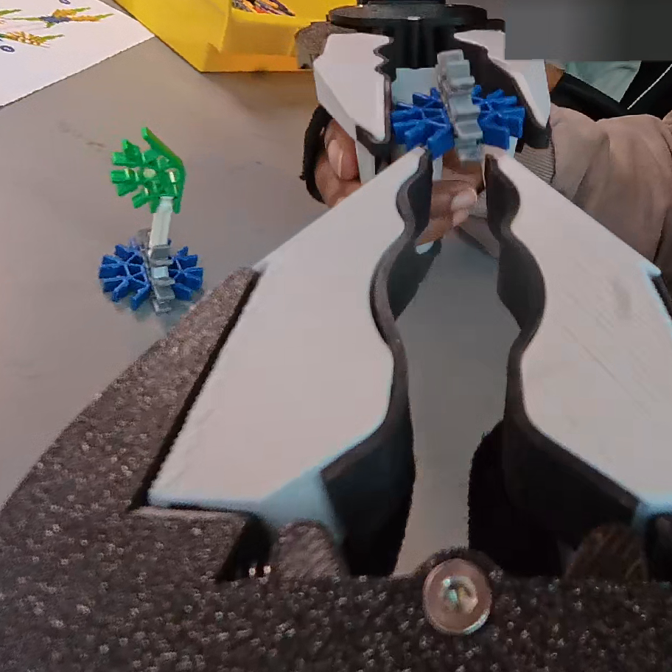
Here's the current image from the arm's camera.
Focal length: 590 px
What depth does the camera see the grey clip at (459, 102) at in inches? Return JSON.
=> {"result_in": 5.7}
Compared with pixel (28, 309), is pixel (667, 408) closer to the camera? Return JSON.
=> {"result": true}
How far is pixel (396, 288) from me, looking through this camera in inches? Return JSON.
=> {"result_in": 3.9}
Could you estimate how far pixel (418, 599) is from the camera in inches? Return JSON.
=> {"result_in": 2.2}
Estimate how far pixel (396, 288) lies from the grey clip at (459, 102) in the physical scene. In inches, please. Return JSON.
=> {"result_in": 2.9}
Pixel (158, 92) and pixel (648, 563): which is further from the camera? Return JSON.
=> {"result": "pixel (158, 92)"}
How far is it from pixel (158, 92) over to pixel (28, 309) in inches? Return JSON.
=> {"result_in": 7.6}
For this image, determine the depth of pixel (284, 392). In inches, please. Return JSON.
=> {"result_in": 3.2}
